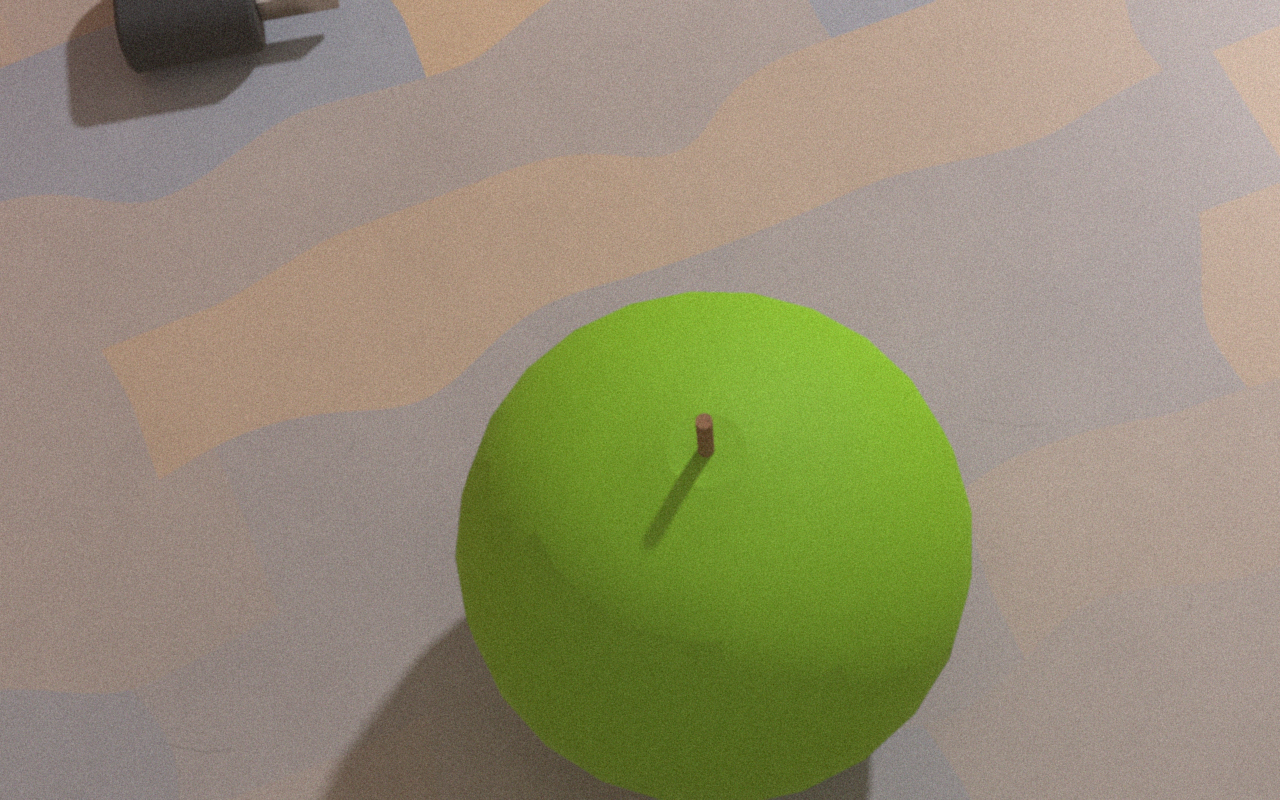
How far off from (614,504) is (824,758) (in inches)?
2.07

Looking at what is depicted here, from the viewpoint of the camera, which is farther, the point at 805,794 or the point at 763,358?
the point at 805,794

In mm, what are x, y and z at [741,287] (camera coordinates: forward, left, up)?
(421, -20, 22)

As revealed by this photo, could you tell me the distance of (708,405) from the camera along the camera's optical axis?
0.33 metres

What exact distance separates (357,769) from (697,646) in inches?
3.68

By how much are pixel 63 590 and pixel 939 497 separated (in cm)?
16.8

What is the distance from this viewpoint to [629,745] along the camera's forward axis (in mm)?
329

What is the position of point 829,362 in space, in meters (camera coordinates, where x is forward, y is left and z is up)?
(0.334, -0.029, 0.006)

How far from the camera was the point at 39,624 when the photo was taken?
0.40 m

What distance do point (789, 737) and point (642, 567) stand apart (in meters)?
0.04

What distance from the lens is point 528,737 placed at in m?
0.39

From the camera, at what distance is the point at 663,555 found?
12.49 inches

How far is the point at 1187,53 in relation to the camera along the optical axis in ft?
1.44

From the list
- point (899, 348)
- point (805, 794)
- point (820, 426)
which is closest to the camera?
point (820, 426)

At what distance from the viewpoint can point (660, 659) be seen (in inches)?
12.55

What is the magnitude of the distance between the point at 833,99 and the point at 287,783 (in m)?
0.17

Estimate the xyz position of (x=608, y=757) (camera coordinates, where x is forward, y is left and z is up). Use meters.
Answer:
(0.334, 0.005, -0.055)

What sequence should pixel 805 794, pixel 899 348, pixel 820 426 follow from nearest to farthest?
pixel 820 426 → pixel 805 794 → pixel 899 348

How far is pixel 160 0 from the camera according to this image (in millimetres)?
437

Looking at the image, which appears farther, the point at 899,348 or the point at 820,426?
the point at 899,348

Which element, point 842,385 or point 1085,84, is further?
point 1085,84

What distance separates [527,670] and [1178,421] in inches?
5.59

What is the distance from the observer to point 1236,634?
15.16 inches
